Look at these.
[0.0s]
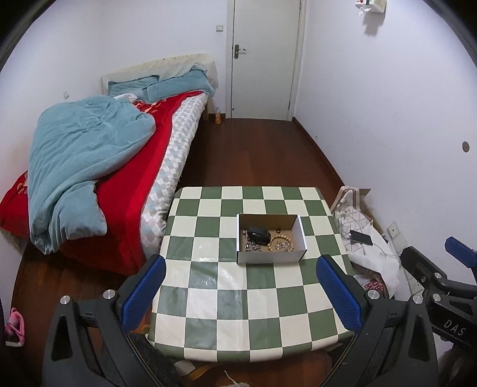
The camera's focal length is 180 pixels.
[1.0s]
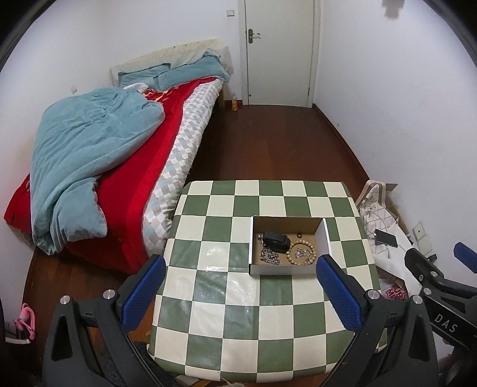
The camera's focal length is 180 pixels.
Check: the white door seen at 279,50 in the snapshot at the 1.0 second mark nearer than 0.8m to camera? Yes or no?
No.
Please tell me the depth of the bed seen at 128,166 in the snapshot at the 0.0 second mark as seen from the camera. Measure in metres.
The depth at the bed seen at 128,166 in the snapshot at the 0.0 second mark is 0.668m.
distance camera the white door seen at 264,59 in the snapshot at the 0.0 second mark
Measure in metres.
The distance from the camera to the white door seen at 264,59 in the snapshot at the 0.0 second mark is 1.692m.
